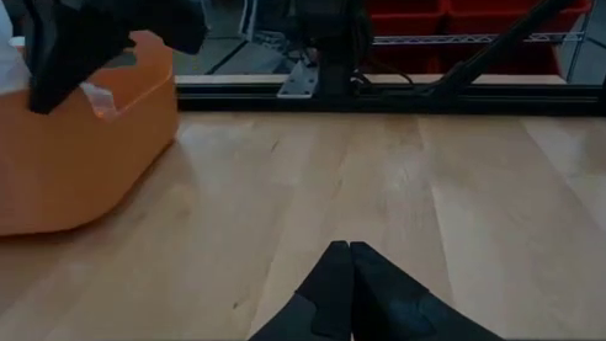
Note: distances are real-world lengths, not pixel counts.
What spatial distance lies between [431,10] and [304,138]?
1511mm

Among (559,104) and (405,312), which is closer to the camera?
(405,312)

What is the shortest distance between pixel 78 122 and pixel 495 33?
1.74m

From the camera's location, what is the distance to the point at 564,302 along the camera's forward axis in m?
0.25

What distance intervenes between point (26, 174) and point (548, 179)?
45.6 cm

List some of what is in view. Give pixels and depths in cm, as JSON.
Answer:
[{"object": "bin", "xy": [27, 163], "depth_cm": 29.3}]

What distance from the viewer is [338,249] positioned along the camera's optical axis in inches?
3.84

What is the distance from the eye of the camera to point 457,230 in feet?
1.07

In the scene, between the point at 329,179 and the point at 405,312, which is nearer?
the point at 405,312

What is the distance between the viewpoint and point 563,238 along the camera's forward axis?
31.0 cm

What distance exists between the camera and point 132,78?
0.47 meters

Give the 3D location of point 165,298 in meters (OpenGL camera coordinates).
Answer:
(-0.097, -0.090, -0.278)

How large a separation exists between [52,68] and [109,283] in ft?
0.50

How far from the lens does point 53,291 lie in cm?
28.9

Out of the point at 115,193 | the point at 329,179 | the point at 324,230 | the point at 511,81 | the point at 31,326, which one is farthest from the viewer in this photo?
the point at 511,81

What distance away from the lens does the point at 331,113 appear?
0.56 meters

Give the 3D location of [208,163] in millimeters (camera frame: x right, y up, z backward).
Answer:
(-105, 8, -451)

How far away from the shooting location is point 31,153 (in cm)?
29.1
